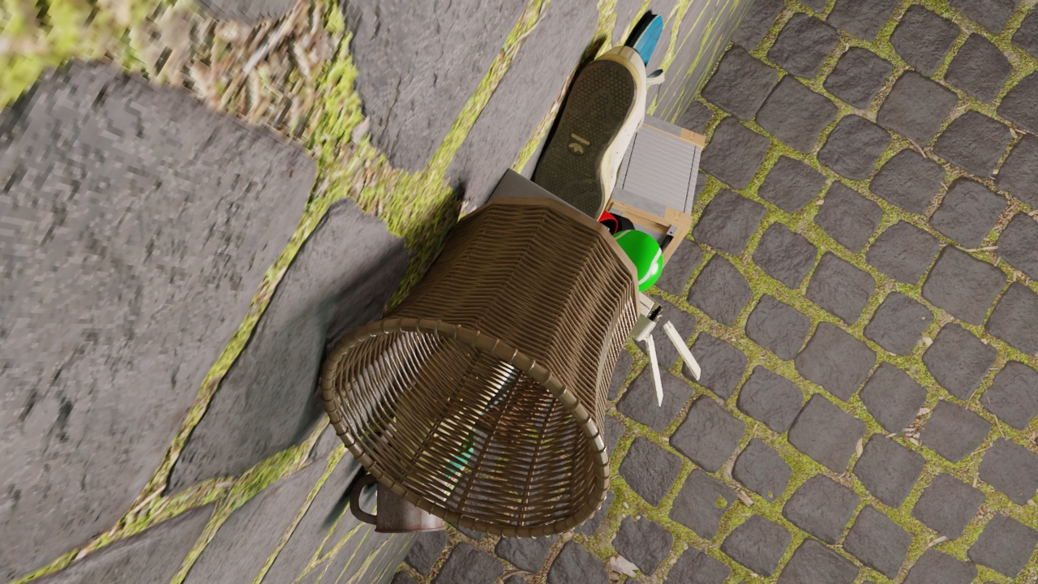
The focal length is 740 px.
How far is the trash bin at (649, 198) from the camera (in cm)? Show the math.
Edge pixels: (705, 138), (663, 256)
Real span across the line of sight ≈ 23.0 cm
Span in the image = √((705 − 663)² + (256 − 138)²) = 125 px
Distance = focal length × real span / span in the image = 740 × 23.0 / 125 = 136.2 cm
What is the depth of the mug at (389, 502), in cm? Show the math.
Edge pixels: (358, 477), (441, 529)
Real span across the line of sight ≈ 12.7 cm
Span in the image = √((441 − 358)² + (529 − 477)²) = 98 px
Distance = focal length × real span / span in the image = 740 × 12.7 / 98 = 95.9 cm
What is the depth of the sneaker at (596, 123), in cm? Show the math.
Edge pixels: (633, 48), (565, 201)
Real span across the line of sight ≈ 19.2 cm
Span in the image = √((633 − 565)² + (201 − 48)²) = 167 px
Distance = focal length × real span / span in the image = 740 × 19.2 / 167 = 85.1 cm
